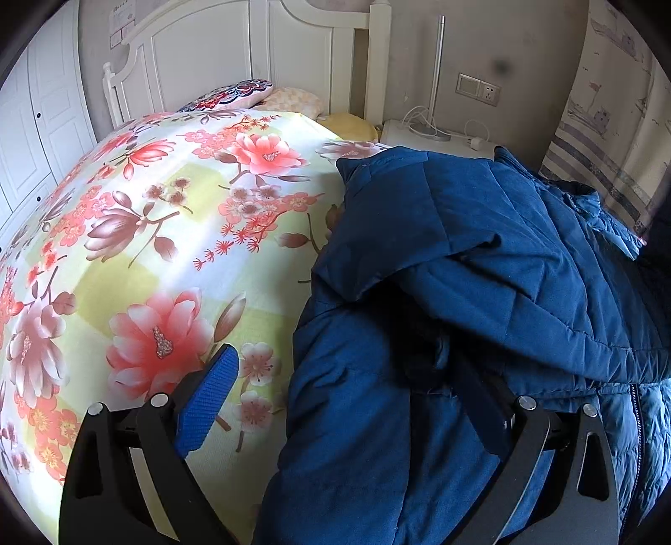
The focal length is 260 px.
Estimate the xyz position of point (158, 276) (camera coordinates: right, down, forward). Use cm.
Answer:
(-12.4, -0.1, 14.9)

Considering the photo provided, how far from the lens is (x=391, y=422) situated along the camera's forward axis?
0.095m

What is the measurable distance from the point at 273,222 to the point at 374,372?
0.142 meters

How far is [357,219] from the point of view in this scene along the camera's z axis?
137 mm

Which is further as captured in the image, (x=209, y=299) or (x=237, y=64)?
(x=237, y=64)

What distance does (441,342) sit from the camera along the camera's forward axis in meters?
0.101

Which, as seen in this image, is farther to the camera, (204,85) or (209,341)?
(204,85)

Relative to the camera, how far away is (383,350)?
113 mm

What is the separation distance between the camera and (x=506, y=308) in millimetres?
87

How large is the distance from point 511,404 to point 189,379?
113 millimetres

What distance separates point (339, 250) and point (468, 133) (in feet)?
3.358

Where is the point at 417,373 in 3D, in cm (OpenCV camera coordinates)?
(3.5, 4.2, 10.4)

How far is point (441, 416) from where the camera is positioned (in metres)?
0.096

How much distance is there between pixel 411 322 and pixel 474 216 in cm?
5.8

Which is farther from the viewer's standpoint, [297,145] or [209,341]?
[297,145]

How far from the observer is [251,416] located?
0.363ft

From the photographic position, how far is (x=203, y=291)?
0.155 metres

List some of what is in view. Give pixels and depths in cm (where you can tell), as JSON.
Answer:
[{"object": "white headboard", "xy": [235, 45]}, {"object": "large blue quilted jacket", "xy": [482, 260], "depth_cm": 9.4}, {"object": "curtain", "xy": [607, 138]}]
